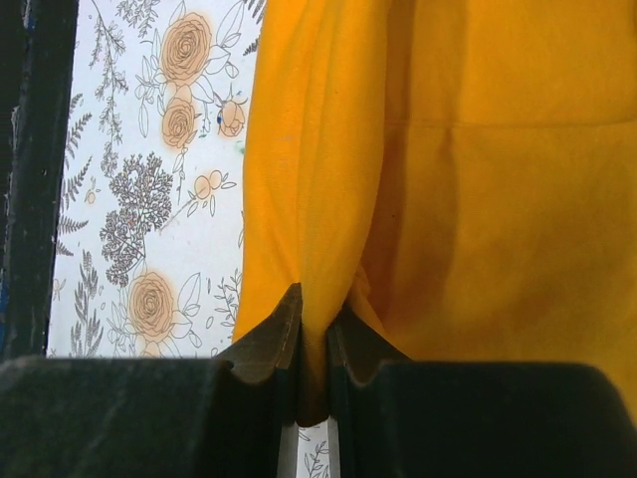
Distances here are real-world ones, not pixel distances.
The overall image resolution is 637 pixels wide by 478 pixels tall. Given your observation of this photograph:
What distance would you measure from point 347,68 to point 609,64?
8.1cm

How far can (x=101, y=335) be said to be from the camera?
0.249 m

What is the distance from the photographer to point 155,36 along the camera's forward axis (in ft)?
0.753

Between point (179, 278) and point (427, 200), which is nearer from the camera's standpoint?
point (427, 200)

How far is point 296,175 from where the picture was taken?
0.146 meters

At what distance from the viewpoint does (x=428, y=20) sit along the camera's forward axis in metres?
0.144

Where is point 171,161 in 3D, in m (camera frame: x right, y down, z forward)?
(-0.083, -0.046, 0.220)

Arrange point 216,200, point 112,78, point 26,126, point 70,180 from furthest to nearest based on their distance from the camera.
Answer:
point 26,126 > point 70,180 > point 112,78 > point 216,200

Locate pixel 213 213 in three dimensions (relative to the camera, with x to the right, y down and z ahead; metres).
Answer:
(-0.055, -0.015, 0.203)

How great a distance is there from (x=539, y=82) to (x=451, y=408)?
13.1 cm

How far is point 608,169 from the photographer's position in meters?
0.119

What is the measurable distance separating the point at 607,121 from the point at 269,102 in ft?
0.379

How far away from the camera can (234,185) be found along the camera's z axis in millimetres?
197

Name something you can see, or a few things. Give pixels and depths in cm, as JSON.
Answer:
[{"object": "cloth", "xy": [478, 179], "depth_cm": 13.6}]

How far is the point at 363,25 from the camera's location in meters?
0.136

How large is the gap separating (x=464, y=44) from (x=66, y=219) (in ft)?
0.890

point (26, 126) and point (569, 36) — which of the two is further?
point (26, 126)

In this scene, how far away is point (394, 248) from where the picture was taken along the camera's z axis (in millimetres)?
145
